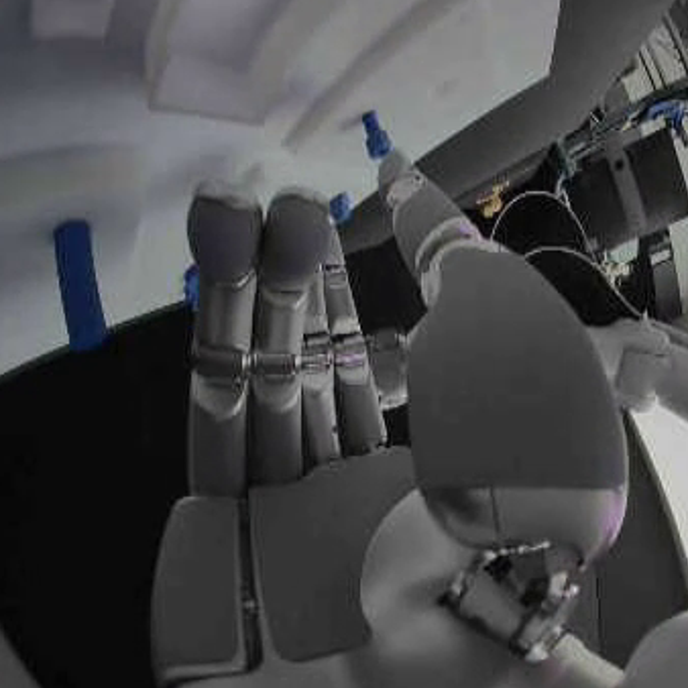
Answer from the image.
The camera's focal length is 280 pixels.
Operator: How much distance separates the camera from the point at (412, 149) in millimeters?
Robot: Looks like 203 millimeters.
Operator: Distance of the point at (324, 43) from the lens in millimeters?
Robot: Roughly 76 millimeters.
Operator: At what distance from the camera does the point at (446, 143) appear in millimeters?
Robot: Close to 233 millimeters.
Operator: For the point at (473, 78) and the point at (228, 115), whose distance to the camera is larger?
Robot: The more distant is the point at (473, 78).
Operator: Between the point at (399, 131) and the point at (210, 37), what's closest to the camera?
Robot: That would be the point at (210, 37).
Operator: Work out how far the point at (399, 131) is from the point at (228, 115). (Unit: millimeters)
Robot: Just about 121 millimeters.
